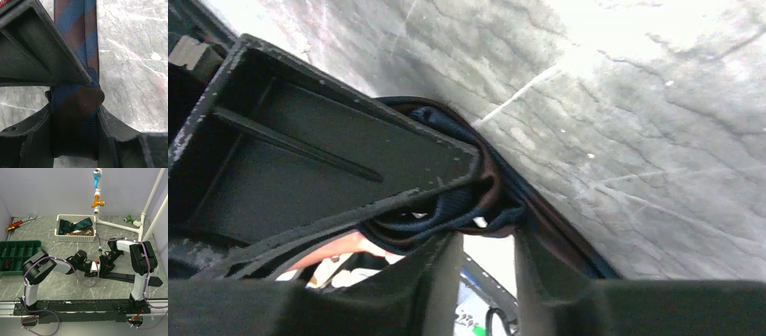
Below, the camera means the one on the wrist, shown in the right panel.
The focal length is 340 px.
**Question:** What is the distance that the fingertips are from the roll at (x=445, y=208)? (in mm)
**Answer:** 31 millimeters.

